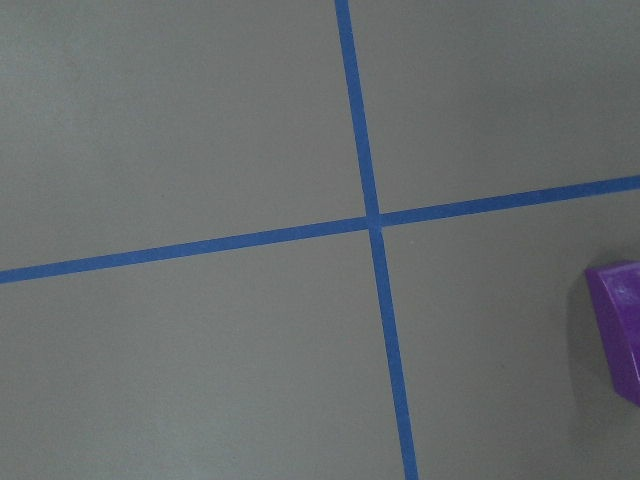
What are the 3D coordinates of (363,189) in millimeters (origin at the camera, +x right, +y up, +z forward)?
(32, 40, 347)

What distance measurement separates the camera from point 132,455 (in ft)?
1.200

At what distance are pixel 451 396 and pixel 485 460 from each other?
54 millimetres

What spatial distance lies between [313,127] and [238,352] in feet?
0.592

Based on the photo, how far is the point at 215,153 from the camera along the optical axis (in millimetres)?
354

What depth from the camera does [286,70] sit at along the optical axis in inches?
13.69

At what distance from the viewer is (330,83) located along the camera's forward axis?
1.135ft

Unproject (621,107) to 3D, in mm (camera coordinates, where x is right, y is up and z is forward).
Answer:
(216, 97, 333)

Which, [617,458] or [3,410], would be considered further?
[3,410]

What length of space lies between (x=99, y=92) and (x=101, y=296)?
6.22 inches

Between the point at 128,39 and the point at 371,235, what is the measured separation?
23.8 cm

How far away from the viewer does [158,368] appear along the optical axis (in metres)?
0.362

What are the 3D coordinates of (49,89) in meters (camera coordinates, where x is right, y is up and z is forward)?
(-0.211, 0.119, 0.361)

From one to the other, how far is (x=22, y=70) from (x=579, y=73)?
16.57 inches

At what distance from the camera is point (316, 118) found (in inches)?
13.68

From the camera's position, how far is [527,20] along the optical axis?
33.5 centimetres

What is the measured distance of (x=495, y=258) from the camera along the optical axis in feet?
1.123

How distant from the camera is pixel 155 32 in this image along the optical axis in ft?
1.160

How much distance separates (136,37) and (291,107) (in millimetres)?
131

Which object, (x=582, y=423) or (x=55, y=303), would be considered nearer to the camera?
(x=582, y=423)
